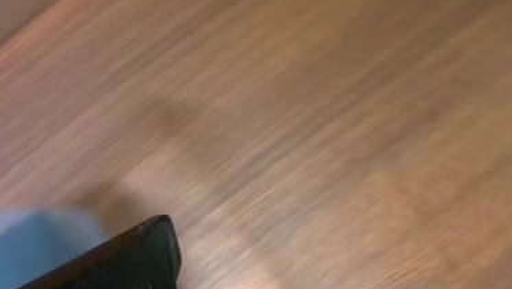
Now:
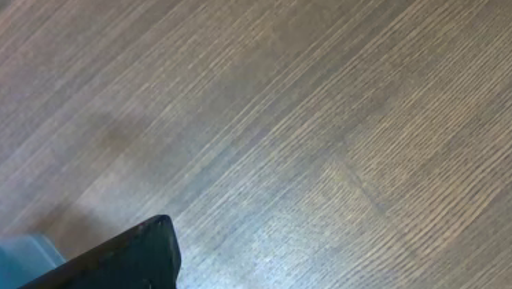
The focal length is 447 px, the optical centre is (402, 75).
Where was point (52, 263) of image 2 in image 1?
[93, 240]
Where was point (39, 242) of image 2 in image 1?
[83, 216]
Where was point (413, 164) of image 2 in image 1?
[461, 178]
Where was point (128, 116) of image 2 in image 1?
[183, 101]
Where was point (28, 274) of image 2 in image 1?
[72, 245]
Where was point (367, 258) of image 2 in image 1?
[406, 267]
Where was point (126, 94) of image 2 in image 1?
[184, 79]
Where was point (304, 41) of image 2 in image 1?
[364, 47]
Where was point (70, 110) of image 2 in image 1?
[127, 90]
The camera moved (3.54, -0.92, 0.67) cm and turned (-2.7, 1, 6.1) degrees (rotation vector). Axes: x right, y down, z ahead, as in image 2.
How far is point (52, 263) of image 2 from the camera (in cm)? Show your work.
Match in image 1: (93, 240)
Lens distortion: small
Without the rotation = (93, 240) rotated by (2.7, -1, -6.1) degrees = (105, 250)
Shift in x = 105 - 52 = 53 px
Pixels from centre = 105 - 402 = -297 px
Depth = (focal length * move right - pixels from centre * move ahead) / shift = (447 * 3.54 - (-297) * 0.67) / 53 = (1582.38 - (-198.99)) / 53 = 1781.37 / 53 = 33.6 cm
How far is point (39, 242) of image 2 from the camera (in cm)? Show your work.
Match in image 1: (83, 216)
Lens distortion: too large to triangulate
Depth by eye: about 34.3 cm
